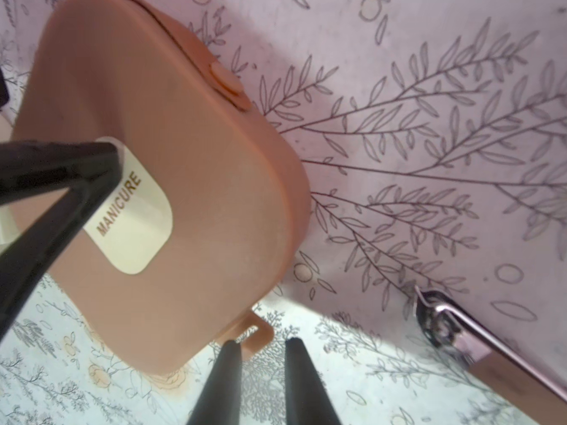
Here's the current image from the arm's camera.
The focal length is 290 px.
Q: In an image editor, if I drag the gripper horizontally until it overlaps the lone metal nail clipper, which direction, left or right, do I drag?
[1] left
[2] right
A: [2] right
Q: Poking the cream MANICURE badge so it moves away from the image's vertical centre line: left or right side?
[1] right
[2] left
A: [1] right
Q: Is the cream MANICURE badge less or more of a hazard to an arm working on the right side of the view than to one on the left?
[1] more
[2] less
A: [2] less
